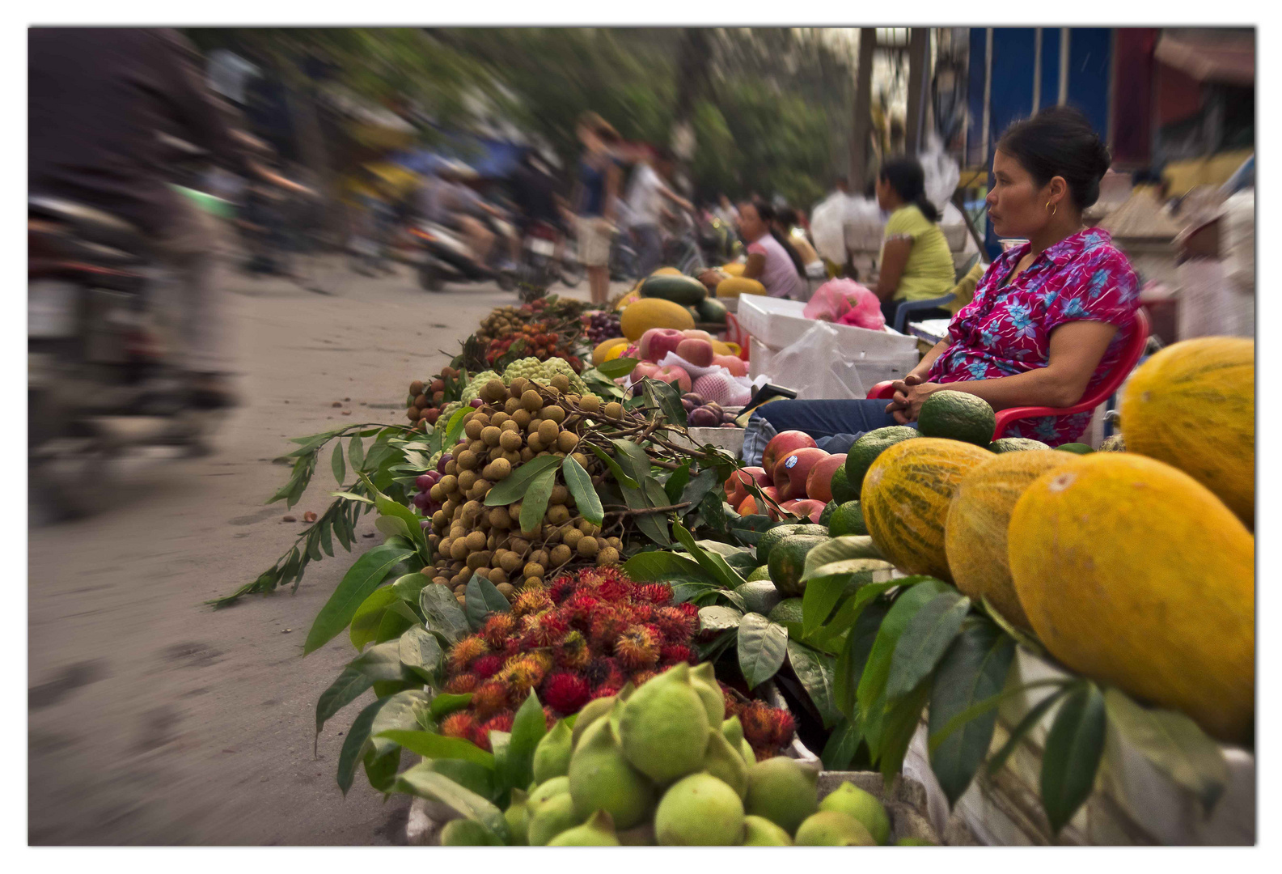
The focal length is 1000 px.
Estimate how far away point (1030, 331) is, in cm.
190.0
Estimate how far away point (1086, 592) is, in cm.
73.3
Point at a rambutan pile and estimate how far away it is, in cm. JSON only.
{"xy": [567, 650], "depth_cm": 105.4}
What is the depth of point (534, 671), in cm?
102.6
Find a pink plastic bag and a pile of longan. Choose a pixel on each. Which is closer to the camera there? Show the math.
Pink plastic bag: at (846, 306), depth ≈ 320.8 cm
Pile of longan: at (495, 461), depth ≈ 130.8 cm
Comparison: 130.8 < 320.8
Closer to the camera: pile of longan
